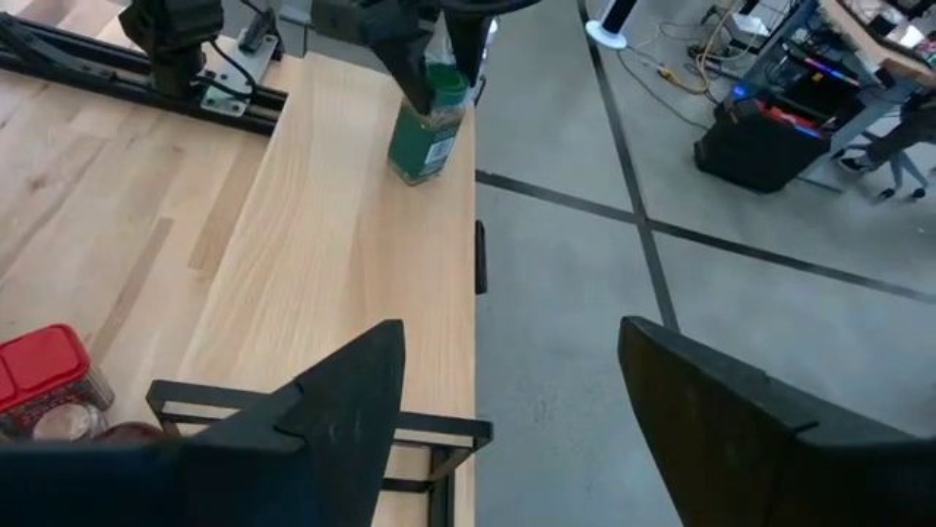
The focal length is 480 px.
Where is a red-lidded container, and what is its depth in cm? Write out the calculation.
Position in the image: (50, 378)
Edges: (29, 333), (55, 406)
Size in the image = √((55 - 29)² + (406 - 333)²) = 77 px
Real size ≈ 5.6 cm
Distance = focal length × real size / size in the image = 480 × 5.6 / 77 = 34.9 cm
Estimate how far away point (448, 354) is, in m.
0.369
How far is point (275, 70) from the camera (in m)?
0.695
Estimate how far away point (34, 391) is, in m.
0.321
